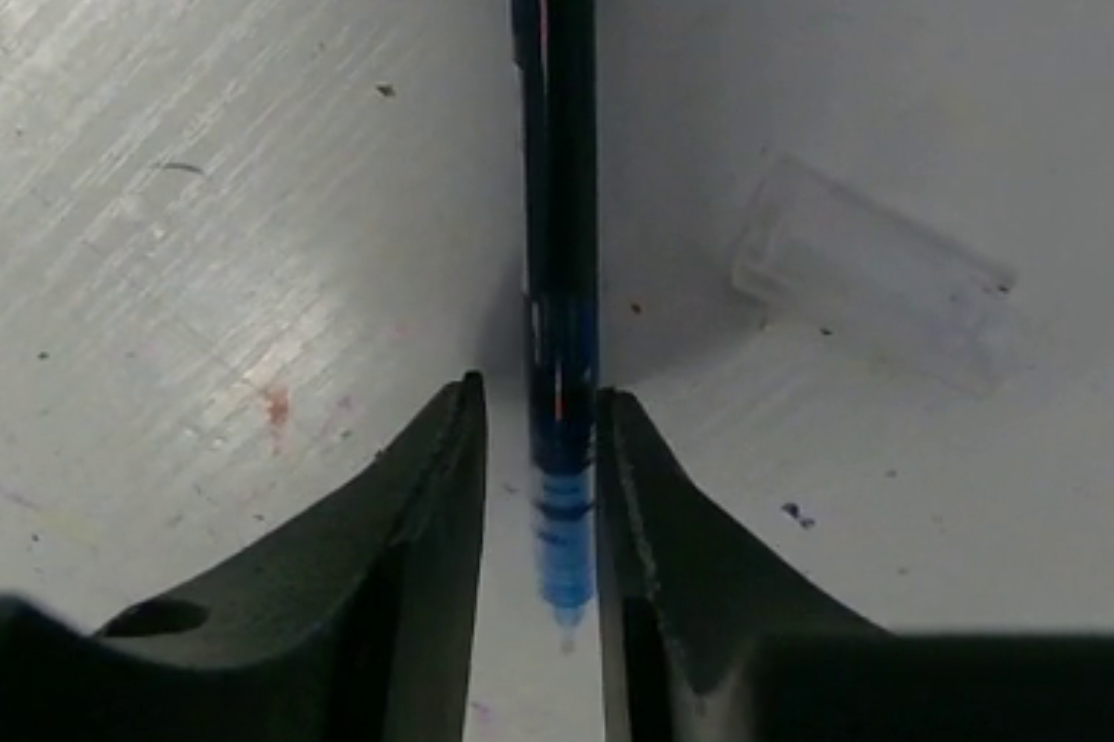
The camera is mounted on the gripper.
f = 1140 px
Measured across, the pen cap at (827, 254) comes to 2 cm.
